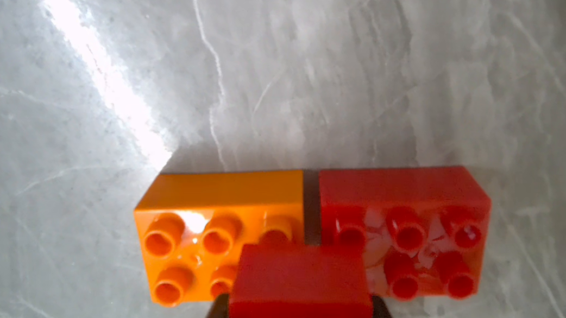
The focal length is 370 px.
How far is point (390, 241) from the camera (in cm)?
10.6
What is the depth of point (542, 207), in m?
0.13
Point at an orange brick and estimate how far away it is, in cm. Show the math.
Position in the image: (198, 214)
Edge pixels: (140, 240), (303, 236)
Apparent size = √((303 - 140)² + (240 - 236)²) = 163 px
Real size ≈ 4.6 cm
Depth = focal length · real size / apparent size = 370 · 4.6 / 163 = 10.4 cm
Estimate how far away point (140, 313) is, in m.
0.14
